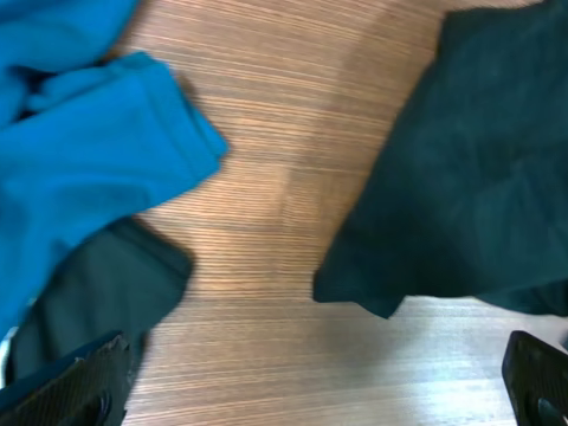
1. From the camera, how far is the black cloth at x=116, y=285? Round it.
approx. 9 inches
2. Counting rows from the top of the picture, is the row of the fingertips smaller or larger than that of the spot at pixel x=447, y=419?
smaller
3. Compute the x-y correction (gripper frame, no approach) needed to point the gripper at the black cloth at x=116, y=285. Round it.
left: 5 inches / down: 3 inches
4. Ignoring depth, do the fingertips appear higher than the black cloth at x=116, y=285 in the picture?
no
